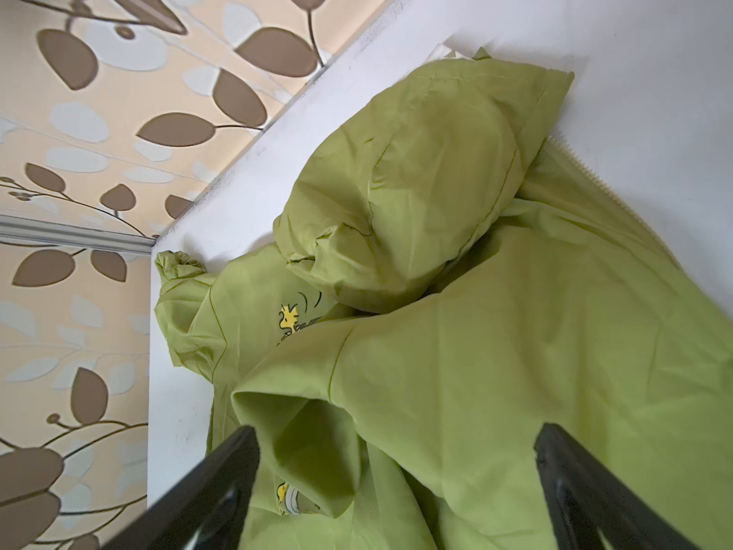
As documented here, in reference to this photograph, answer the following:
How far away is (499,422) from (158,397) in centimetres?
74.2

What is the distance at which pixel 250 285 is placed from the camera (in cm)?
43.6

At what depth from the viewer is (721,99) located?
0.16m

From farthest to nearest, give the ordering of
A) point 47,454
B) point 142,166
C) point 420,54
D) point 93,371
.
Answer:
point 93,371 > point 47,454 > point 142,166 > point 420,54

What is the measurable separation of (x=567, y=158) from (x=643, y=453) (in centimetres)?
18.2

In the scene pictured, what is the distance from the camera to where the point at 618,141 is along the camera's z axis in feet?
0.63

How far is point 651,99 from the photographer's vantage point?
180 mm

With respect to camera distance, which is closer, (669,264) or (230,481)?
(230,481)

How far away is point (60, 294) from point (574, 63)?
0.98 metres

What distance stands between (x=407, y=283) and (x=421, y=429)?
90 millimetres

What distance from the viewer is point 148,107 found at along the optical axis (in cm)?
48.7

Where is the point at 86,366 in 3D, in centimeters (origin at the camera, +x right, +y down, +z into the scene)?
(-59.4, 18.3, 73.5)

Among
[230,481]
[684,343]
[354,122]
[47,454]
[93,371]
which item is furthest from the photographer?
[93,371]

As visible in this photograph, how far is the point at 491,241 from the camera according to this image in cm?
21.4

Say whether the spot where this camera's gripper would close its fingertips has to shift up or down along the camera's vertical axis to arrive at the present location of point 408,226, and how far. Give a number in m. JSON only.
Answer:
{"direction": "up", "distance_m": 0.080}

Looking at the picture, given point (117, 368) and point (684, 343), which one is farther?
point (117, 368)

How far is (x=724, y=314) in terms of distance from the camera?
149 mm

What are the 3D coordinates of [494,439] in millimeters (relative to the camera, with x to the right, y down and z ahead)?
(74, 89, 172)

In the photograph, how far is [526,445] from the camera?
168 millimetres

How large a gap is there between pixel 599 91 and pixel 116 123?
63.0cm

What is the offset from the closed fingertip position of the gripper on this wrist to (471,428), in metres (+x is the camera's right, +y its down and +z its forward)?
(0.053, 0.036, 0.082)

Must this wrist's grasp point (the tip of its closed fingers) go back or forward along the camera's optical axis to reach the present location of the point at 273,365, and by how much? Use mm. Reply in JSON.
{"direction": "forward", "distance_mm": 116}

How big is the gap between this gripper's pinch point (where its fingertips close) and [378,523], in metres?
0.22

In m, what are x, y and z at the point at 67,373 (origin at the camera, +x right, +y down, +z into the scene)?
(-0.612, 0.189, 0.711)

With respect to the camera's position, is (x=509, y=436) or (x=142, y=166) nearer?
(x=509, y=436)

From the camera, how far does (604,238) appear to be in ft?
0.60

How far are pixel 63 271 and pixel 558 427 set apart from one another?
98.0cm
